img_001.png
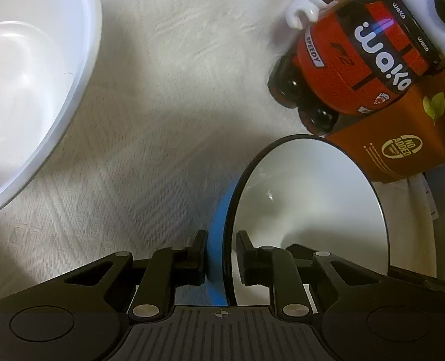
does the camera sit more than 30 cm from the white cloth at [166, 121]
No
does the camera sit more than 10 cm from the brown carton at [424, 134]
Yes
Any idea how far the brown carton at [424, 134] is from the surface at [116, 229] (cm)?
Around 28 cm.
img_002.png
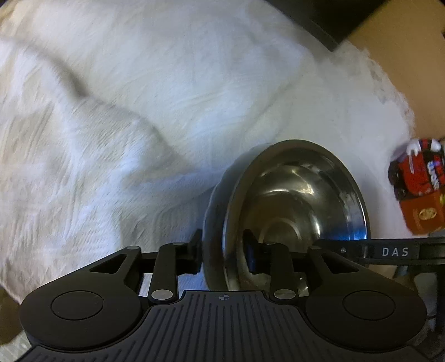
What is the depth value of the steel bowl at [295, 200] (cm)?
I'd estimate 20 cm.
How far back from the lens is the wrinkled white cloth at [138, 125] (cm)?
Roughly 15 cm from the viewpoint.
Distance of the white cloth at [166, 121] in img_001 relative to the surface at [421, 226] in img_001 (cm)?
Around 41 cm.
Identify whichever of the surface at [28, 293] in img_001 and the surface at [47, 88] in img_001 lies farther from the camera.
The surface at [47, 88] in img_001 lies farther out.
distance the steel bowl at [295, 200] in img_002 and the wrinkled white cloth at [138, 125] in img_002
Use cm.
16 cm
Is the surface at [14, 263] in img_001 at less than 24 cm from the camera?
Yes
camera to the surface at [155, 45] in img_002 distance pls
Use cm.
That's 17 cm.
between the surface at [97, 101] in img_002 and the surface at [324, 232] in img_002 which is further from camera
It would be the surface at [324, 232] in img_002.
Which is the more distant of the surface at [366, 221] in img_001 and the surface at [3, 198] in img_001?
The farther one is the surface at [366, 221] in img_001.
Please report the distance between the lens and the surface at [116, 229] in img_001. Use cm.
Roughly 15 cm from the viewpoint.
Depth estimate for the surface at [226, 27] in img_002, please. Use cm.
Estimated at 19 cm.
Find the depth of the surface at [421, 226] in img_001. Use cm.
Roughly 32 cm.
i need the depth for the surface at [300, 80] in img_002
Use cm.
25 cm from the camera.
